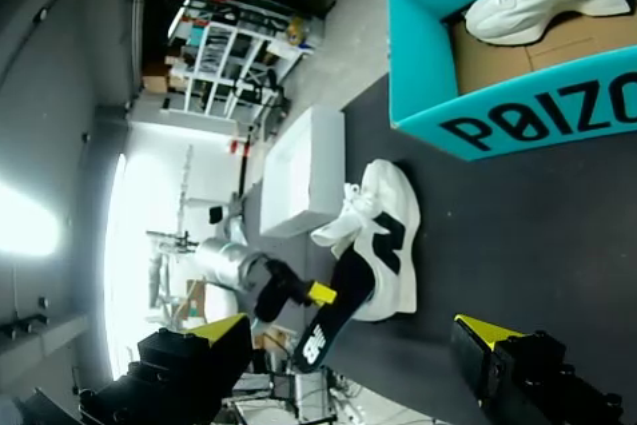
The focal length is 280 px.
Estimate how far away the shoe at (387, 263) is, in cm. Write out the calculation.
Actual size: about 25.3 cm
Edge pixels: (347, 185), (413, 312)
Apparent size = sqrt((413 - 347)^2 + (312 - 185)^2) = 143 px
Distance = focal length * actual size / apparent size = 280 * 25.3 / 143 = 49.5 cm
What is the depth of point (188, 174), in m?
4.245
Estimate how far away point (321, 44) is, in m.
2.926
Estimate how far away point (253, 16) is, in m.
2.549
